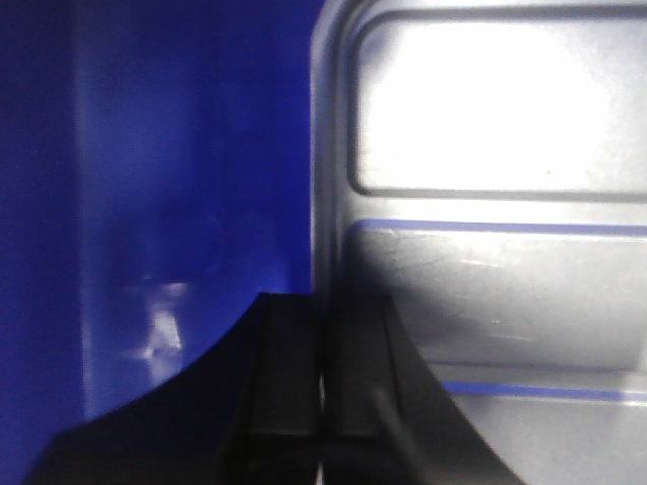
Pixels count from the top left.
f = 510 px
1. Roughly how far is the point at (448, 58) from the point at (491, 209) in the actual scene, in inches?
1.4
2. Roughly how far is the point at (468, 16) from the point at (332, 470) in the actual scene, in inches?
3.7
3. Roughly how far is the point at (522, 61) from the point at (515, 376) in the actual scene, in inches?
3.0
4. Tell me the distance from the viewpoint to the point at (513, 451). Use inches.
5.3
